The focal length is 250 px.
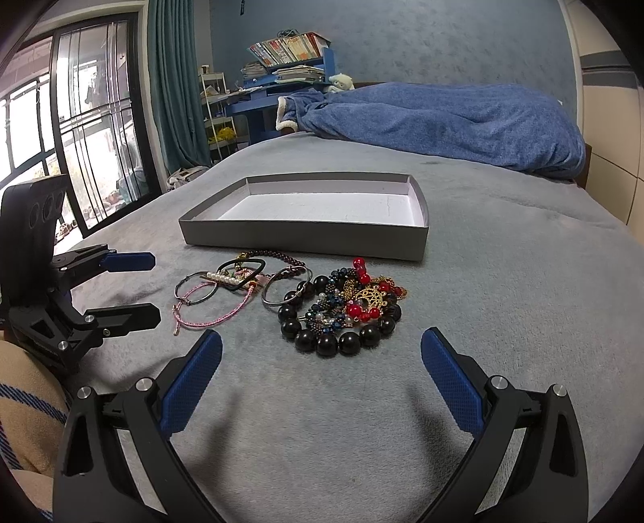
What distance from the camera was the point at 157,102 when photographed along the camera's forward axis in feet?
4.431

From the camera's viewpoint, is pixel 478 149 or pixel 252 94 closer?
pixel 478 149

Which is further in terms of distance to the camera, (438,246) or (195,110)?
(195,110)

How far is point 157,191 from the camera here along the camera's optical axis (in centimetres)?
182.3

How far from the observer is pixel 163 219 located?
15.47 inches

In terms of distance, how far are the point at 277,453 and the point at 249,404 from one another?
0.035 m

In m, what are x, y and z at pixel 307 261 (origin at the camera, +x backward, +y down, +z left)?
(-0.246, -0.003, 0.012)

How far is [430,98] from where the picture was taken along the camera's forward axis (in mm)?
877

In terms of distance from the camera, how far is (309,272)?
0.211m

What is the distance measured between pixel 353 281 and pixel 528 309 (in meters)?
0.165

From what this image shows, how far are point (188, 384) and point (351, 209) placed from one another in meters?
0.306

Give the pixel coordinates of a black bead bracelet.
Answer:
[333, 334]

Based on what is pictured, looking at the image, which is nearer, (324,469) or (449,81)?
(324,469)

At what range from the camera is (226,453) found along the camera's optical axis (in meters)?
0.096

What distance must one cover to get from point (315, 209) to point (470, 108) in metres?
0.961

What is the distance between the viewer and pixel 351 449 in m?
0.099

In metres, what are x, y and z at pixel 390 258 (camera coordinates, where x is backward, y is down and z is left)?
(-0.235, -0.006, -0.069)

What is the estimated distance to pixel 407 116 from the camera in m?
0.839
